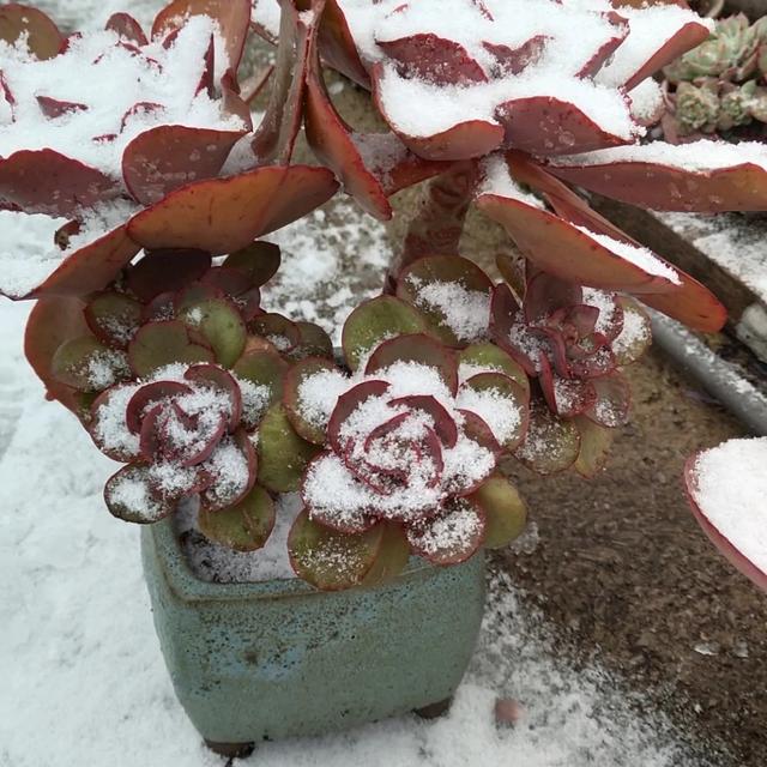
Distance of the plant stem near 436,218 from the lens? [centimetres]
About 46.5 cm from the camera.

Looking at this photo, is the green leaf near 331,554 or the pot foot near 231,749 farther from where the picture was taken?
The pot foot is further away.

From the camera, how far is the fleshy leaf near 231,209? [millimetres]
That's 382 mm.

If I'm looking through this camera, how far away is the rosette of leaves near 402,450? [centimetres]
Close to 38.9 cm.

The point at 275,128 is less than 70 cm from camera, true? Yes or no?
Yes.

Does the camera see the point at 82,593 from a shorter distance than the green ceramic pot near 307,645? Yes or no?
No.

